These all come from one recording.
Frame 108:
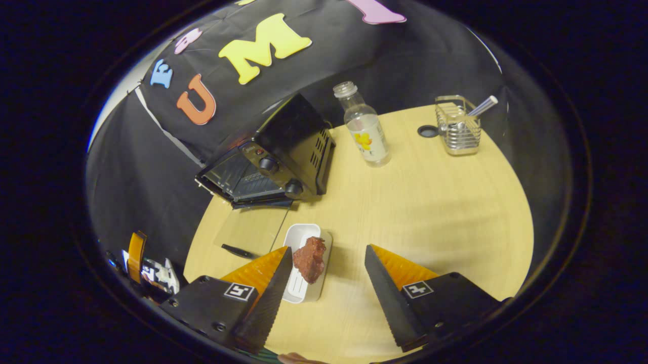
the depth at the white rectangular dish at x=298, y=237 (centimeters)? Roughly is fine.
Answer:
30
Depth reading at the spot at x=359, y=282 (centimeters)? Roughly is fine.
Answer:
20
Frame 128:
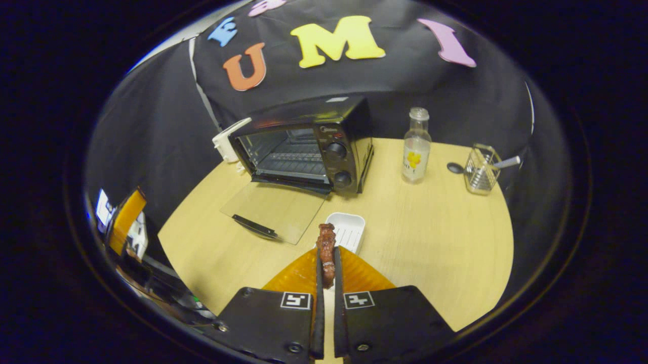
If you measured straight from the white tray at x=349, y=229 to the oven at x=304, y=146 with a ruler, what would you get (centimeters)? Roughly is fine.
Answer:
37
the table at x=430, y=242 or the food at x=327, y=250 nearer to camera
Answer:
food
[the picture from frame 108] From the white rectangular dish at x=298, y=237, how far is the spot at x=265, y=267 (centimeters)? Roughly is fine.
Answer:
20
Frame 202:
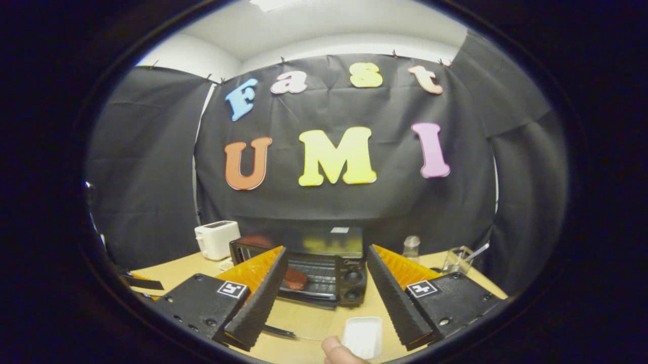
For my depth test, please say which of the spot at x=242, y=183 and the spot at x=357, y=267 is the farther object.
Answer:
spot at x=242, y=183
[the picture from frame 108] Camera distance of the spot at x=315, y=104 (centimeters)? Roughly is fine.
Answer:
54
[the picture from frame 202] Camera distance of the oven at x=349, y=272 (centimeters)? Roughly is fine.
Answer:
28
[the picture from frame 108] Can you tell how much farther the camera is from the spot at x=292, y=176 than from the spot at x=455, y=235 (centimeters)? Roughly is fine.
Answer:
12
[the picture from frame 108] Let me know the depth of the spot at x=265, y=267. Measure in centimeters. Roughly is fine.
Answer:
10
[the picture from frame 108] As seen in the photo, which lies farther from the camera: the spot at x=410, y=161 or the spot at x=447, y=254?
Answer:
spot at x=410, y=161
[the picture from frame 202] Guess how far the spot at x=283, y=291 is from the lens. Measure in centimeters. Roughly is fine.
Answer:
33
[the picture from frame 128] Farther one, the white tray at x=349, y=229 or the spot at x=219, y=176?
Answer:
spot at x=219, y=176
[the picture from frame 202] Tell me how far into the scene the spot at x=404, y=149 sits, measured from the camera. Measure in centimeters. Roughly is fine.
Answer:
67
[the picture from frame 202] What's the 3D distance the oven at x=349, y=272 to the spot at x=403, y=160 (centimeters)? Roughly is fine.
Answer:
59
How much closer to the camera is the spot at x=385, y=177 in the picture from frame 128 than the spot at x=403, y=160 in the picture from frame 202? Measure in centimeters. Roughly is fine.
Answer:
25
